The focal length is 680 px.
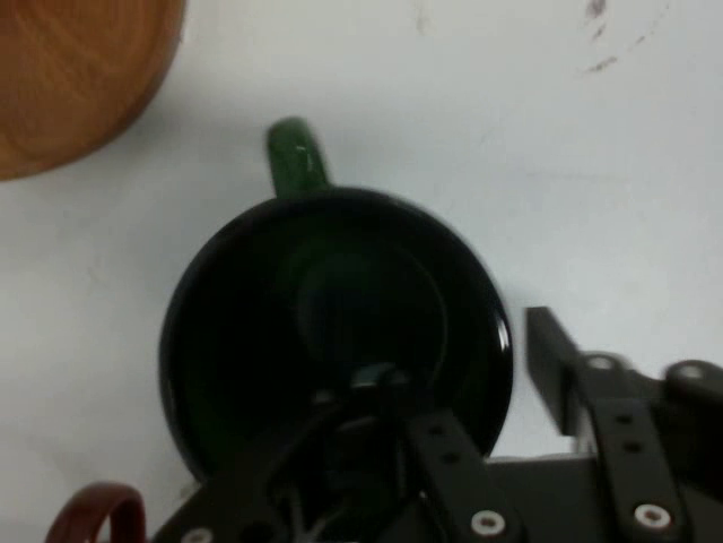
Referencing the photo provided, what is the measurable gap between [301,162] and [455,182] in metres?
0.055

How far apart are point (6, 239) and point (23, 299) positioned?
22 mm

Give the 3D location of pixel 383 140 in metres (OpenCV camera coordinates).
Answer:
(0.008, -0.046, 0.244)

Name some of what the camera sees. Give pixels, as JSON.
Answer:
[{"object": "green mug", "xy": [328, 328]}]

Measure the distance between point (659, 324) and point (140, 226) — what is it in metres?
0.189

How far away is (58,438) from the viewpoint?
0.833ft

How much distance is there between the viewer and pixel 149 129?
0.806ft

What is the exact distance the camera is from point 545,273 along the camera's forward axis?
0.245m

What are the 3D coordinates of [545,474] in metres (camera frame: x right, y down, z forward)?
(0.030, 0.033, 0.112)

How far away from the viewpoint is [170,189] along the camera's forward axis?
0.247 m

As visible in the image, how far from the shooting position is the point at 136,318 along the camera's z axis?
0.250 metres

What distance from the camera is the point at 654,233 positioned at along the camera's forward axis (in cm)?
24.3

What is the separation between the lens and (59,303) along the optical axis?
0.251m

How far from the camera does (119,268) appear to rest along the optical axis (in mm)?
249
